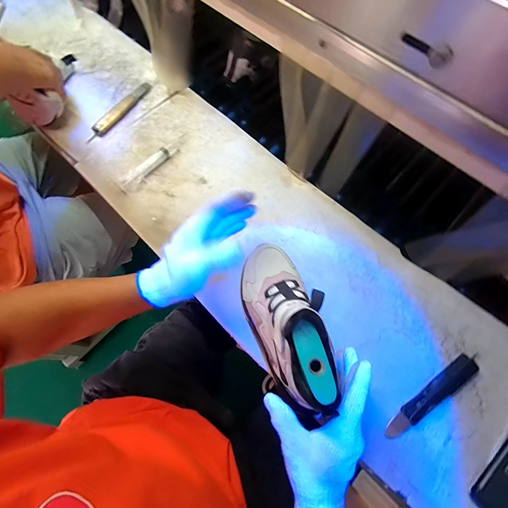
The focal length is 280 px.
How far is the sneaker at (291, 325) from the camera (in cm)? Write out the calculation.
Opposite edges: (261, 244), (331, 419)
True size parallel to the image plane ≈ 24.2 cm
Size in the image = √((331 − 261)² + (419 − 244)²) = 188 px
Depth = focal length × true size / size in the image = 280 × 24.2 / 188 = 36.0 cm
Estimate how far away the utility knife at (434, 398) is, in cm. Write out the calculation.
Opposite edges: (386, 437), (474, 359)
True size parallel to the image plane ≈ 16.7 cm
Size in the image = √((474 − 386)² + (437 − 359)²) = 118 px
Depth = focal length × true size / size in the image = 280 × 16.7 / 118 = 39.6 cm
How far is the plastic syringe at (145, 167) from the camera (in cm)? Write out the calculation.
Opposite edges: (121, 188), (180, 144)
True size parallel to the image plane ≈ 14.1 cm
Size in the image = √((180 − 121)² + (188 − 144)²) = 74 px
Depth = focal length × true size / size in the image = 280 × 14.1 / 74 = 53.4 cm
